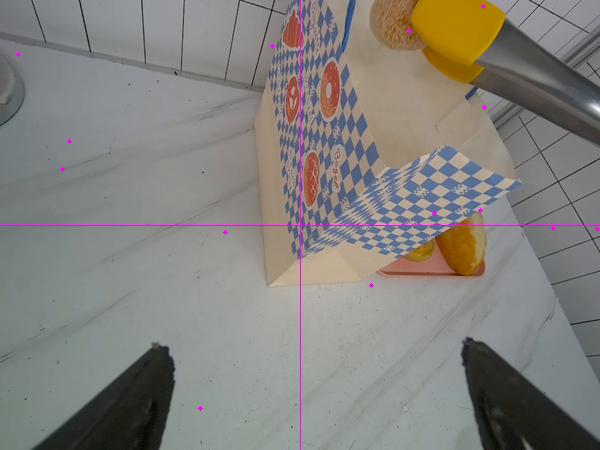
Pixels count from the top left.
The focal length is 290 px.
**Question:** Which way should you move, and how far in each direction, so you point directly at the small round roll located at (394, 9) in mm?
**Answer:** right 65 mm and up 101 mm

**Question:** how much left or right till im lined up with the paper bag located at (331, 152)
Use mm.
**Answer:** right 19 mm

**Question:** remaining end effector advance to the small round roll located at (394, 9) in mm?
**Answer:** 193 mm

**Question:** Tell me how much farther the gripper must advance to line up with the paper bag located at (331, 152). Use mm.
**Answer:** 165 mm

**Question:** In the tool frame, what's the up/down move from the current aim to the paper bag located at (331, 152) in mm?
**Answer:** up 4 mm

